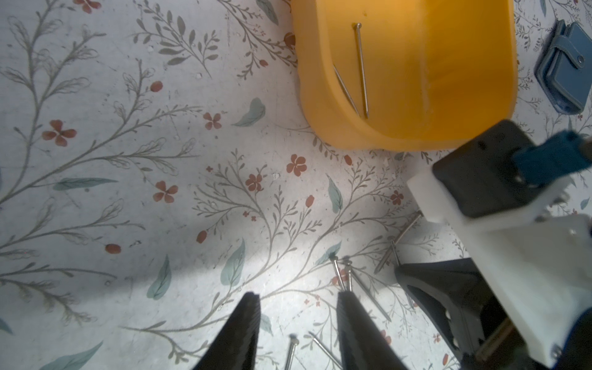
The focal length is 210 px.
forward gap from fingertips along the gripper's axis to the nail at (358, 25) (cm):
15.7
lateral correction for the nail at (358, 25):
right
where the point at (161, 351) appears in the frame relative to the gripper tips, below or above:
below
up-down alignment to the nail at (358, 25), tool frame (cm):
up by 12.3
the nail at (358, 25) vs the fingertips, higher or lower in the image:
higher
